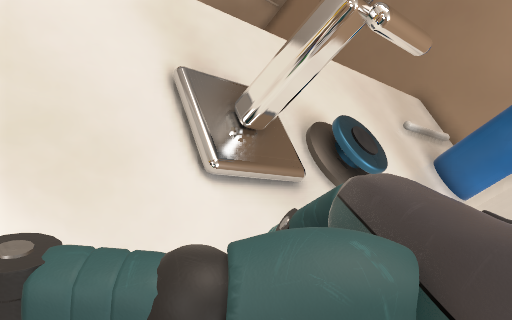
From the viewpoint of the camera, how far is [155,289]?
0.070m

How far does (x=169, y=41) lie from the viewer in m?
0.447

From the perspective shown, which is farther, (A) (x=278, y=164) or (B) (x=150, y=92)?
(A) (x=278, y=164)

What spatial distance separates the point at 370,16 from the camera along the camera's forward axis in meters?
0.319

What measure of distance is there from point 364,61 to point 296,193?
2.798 feet

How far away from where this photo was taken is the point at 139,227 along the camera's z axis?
0.275 meters

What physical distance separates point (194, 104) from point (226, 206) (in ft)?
0.339

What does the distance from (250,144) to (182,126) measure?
2.66 inches

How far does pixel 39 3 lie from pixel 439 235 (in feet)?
1.274

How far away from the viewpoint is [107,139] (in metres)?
0.305

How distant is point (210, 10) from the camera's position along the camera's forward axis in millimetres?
566

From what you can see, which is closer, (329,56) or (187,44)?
(329,56)

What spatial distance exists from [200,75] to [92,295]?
0.359 m

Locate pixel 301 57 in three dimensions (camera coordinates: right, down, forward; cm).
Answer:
(3.9, -8.8, 34.1)

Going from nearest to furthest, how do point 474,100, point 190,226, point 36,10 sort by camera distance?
point 190,226
point 36,10
point 474,100

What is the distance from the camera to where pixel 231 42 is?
0.544 metres

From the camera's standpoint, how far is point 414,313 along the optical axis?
6.9 cm

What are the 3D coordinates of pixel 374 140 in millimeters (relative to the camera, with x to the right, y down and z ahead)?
(157, -26, 525)

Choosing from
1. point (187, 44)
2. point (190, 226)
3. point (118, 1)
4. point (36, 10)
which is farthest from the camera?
point (187, 44)

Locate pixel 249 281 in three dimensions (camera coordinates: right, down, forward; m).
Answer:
(-0.001, 0.021, 0.070)

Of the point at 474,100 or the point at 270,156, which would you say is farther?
the point at 474,100

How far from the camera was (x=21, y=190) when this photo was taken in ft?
0.786

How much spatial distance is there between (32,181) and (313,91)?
0.452 metres
